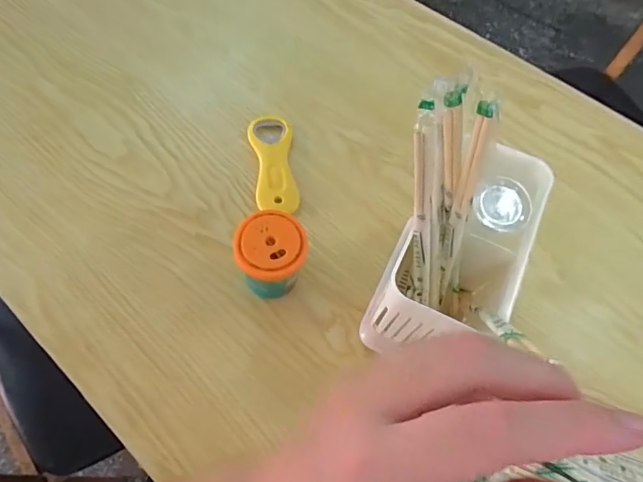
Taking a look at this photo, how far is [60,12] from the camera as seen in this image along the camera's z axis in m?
0.57

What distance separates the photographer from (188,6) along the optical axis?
1.942 feet

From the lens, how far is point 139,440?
0.36 m

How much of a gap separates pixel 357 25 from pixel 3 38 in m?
0.45

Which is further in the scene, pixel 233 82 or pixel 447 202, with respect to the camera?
pixel 233 82

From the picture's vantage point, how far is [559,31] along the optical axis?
5.363ft

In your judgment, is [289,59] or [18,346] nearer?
[289,59]

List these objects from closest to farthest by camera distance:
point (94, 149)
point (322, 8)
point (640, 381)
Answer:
point (640, 381)
point (94, 149)
point (322, 8)

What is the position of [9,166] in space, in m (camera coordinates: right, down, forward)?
(-0.335, -0.080, 0.466)

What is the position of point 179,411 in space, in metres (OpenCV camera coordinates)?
(-0.115, 0.138, 0.361)

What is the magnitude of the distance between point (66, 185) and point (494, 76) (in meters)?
0.49

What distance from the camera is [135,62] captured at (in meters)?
0.54

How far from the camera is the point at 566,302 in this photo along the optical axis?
1.472ft

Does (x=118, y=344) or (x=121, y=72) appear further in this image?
(x=121, y=72)

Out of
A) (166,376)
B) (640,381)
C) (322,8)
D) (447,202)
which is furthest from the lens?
(322,8)

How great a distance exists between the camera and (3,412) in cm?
64.1

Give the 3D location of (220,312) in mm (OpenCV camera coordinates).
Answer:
(-93, 66, 413)

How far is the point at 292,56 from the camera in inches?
22.85

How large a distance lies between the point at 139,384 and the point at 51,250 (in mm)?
165

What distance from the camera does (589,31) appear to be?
159.7 cm

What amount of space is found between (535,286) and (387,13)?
0.38 metres

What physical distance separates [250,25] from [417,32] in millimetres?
209

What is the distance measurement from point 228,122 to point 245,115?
0.87 inches
